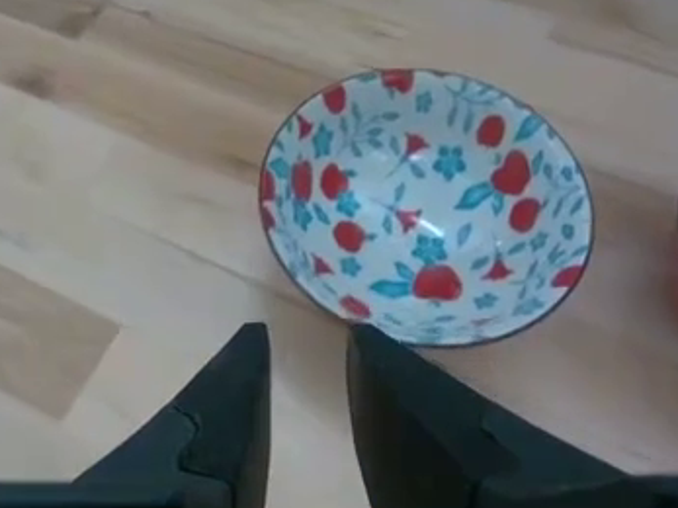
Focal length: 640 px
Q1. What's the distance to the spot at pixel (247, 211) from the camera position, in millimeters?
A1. around 291 millimeters

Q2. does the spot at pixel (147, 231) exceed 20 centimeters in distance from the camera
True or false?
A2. true

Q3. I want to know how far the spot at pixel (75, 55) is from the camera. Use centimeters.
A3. around 32.7 centimeters

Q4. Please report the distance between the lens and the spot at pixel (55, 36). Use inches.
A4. around 13.1 inches

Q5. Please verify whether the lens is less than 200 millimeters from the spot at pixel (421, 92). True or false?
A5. false

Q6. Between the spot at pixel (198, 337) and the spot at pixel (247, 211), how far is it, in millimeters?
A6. around 64 millimeters

